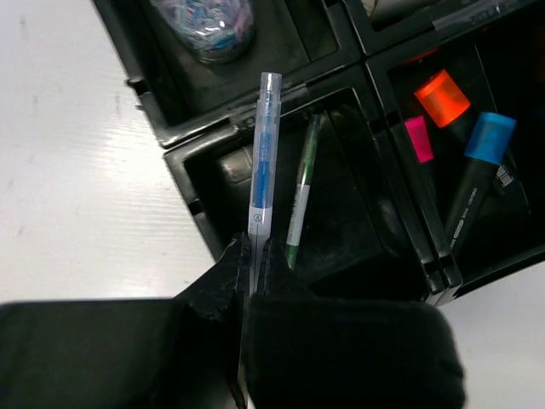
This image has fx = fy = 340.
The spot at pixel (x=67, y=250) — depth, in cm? 27.5 centimetres.
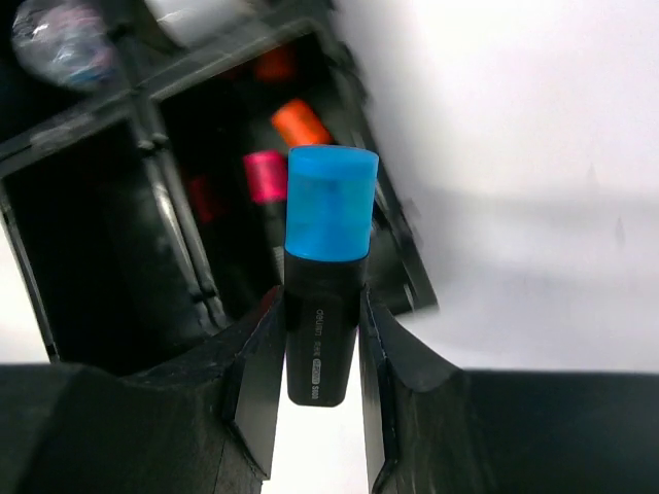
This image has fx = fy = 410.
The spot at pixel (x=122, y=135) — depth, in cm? 25.5 centimetres.
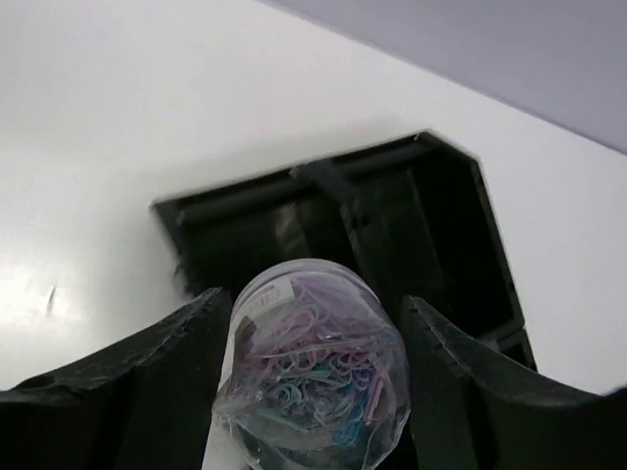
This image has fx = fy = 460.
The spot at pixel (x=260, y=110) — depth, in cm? 37.4 centimetres.
